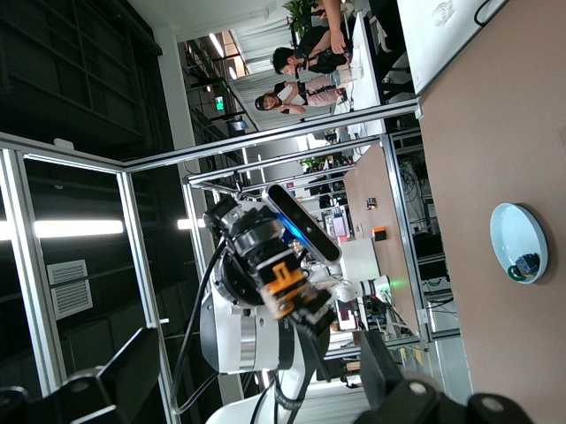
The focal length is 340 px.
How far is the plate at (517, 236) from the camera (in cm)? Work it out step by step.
True size: about 18.0 cm
Opposite edges: (506, 203), (532, 282)
Size in pixels = sqrt((532 - 506)^2 + (282 - 203)^2) = 83 px
Depth = focal length * true size / size in pixels = 340 * 18.0 / 83 = 73.7 cm
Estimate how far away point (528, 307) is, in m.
0.790
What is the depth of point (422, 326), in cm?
191.6
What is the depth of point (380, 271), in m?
2.743
